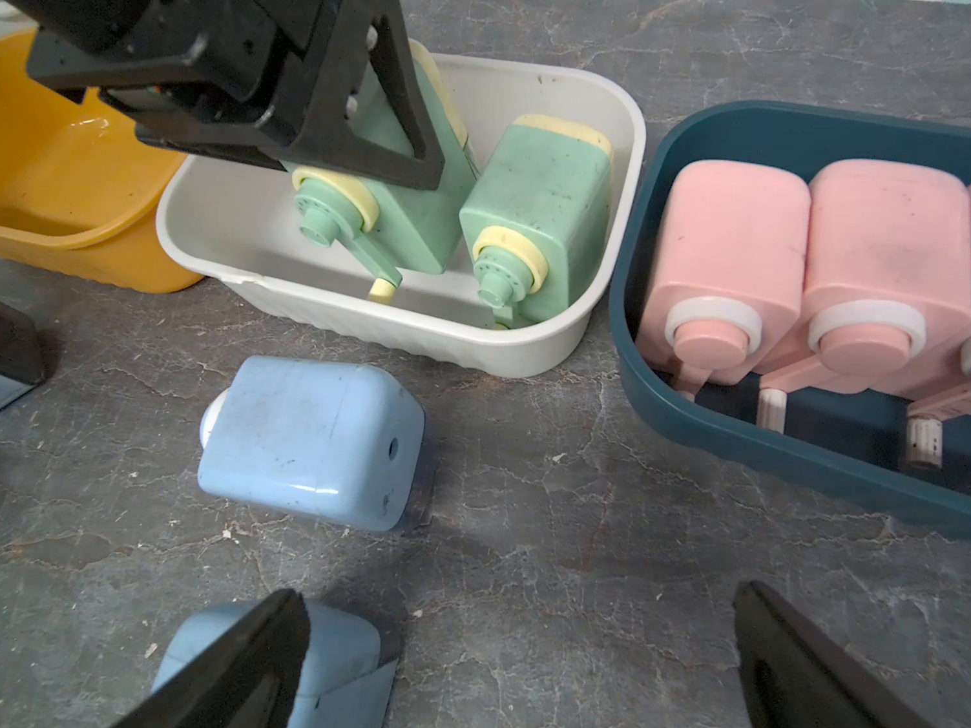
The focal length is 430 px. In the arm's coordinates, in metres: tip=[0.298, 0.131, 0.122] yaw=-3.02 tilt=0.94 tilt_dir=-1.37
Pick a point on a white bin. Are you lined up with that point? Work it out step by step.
White bin: at (225, 221)
Spot straight below the gripper: (542, 618)
Gap right in the picture ~ -0.191 m
Gap up in the picture ~ 0.201 m
Picture right, in the arm's axes = (cos(yaw), sin(yaw)) = (cos(-3.02), sin(-3.02)) = (-0.993, -0.121)
Picture up, in the arm's axes = (-sin(yaw), cos(yaw)) = (0.121, -0.993)
Move = gap right * picture right + gap up * picture up = -0.191 * (-0.993, -0.121) + 0.201 * (0.121, -0.993) = (0.214, -0.176) m
Target = tip + move = (0.298, 0.131) + (0.214, -0.176) = (0.512, -0.045) m
Length of the move = sqrt(0.214**2 + (-0.176)**2) = 0.277 m
Lined up (within 0.02 m)? 0.277 >= 0.02, so no
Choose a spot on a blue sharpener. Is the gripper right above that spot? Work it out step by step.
Blue sharpener: at (315, 442)
Spot straight below the gripper: (542, 618)
Gap right in the picture ~ -0.076 m
Gap up in the picture ~ 0.052 m
Picture right, in the arm's axes = (cos(yaw), sin(yaw)) = (cos(-3.02), sin(-3.02)) = (-0.993, -0.121)
Picture up, in the arm's axes = (-sin(yaw), cos(yaw)) = (0.121, -0.993)
Move = gap right * picture right + gap up * picture up = -0.076 * (-0.993, -0.121) + 0.052 * (0.121, -0.993) = (0.082, -0.042) m
Target = tip + move = (0.298, 0.131) + (0.082, -0.042) = (0.380, 0.089) m
Length of the move = sqrt(0.082**2 + (-0.042)**2) = 0.092 m
Lined up (within 0.02 m)? 0.092 >= 0.02, so no
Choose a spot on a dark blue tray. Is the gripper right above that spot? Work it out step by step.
Dark blue tray: at (824, 138)
Spot straight below the gripper: (542, 618)
Gap right in the picture ~ 0.148 m
Gap up in the picture ~ 0.203 m
Picture right, in the arm's axes = (cos(yaw), sin(yaw)) = (cos(-3.02), sin(-3.02)) = (-0.993, -0.121)
Picture up, in the arm's axes = (-sin(yaw), cos(yaw)) = (0.121, -0.993)
Move = gap right * picture right + gap up * picture up = 0.148 * (-0.993, -0.121) + 0.203 * (0.121, -0.993) = (-0.122, -0.219) m
Target = tip + move = (0.298, 0.131) + (-0.122, -0.219) = (0.176, -0.088) m
Length of the move = sqrt((-0.122)**2 + (-0.219)**2) = 0.251 m
Lined up (within 0.02 m)? 0.251 >= 0.02, so no
